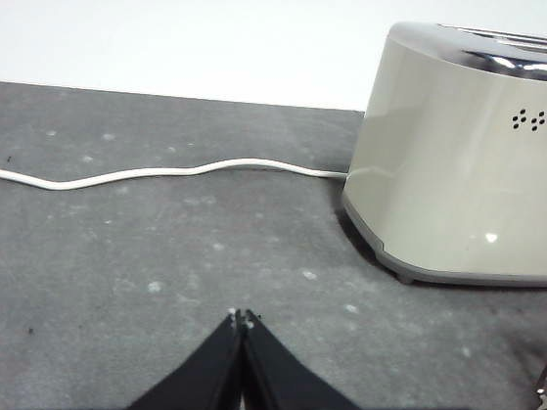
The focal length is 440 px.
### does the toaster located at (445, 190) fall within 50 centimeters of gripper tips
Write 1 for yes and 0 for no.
1

